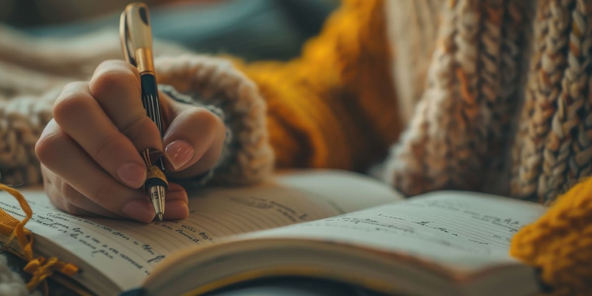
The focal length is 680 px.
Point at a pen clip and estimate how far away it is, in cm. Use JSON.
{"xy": [126, 39], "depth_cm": 38.5}
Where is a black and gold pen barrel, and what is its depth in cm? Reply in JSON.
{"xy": [154, 114], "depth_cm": 36.7}
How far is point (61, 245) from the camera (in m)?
0.326
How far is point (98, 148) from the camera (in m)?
0.346
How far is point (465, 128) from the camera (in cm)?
47.5
